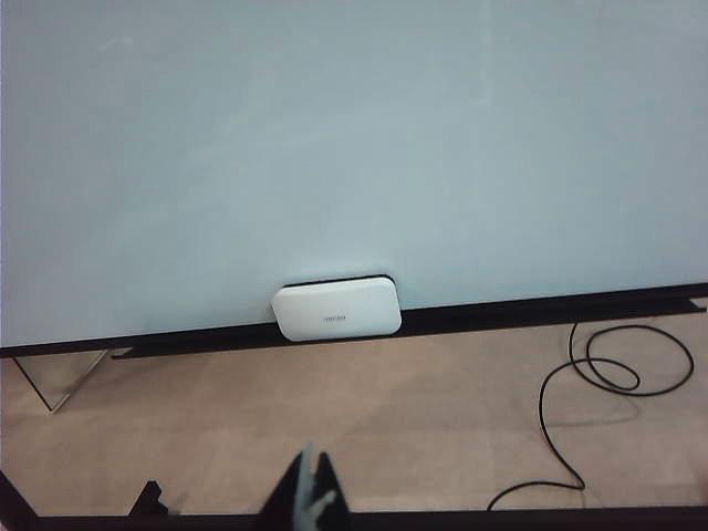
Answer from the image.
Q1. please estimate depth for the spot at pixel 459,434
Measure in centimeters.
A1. 122.3 centimeters

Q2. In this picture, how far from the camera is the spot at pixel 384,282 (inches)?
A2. 19.0 inches

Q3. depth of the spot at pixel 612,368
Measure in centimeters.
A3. 128.6 centimeters

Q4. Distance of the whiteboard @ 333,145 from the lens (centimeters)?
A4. 44.3 centimeters

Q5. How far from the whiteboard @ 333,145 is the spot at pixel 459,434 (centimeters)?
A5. 97.3 centimeters

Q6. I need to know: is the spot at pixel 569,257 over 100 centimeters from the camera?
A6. No

